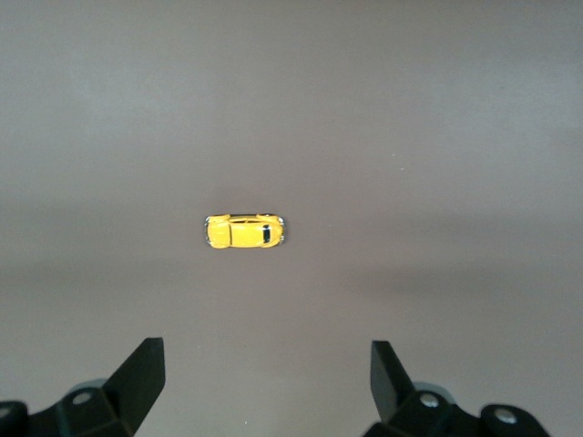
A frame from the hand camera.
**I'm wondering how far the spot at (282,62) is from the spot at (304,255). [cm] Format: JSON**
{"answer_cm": 27}

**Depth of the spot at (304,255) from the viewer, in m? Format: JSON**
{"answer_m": 0.52}

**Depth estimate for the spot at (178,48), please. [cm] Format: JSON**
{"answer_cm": 47}

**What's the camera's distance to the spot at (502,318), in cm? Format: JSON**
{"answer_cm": 53}

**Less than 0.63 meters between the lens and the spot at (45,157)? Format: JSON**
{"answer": true}

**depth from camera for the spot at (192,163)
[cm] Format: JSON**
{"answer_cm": 50}

